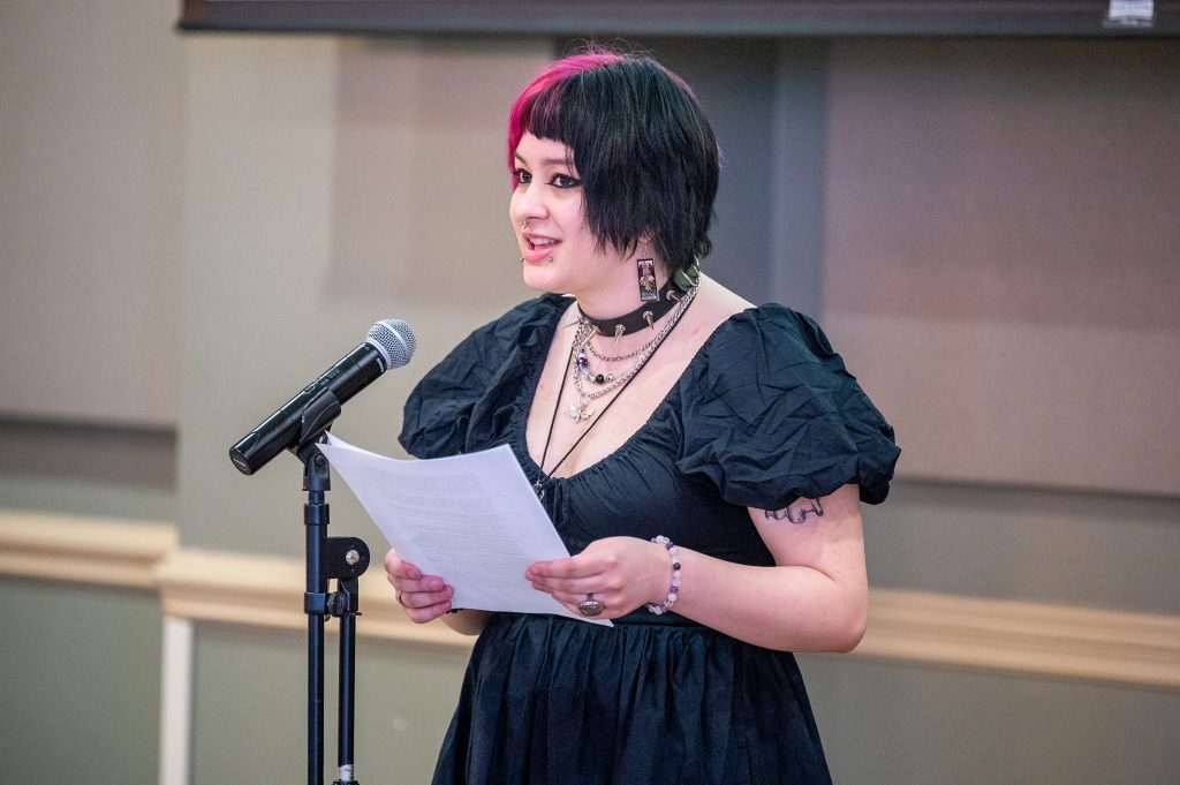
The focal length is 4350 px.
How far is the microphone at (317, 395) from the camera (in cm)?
459.6
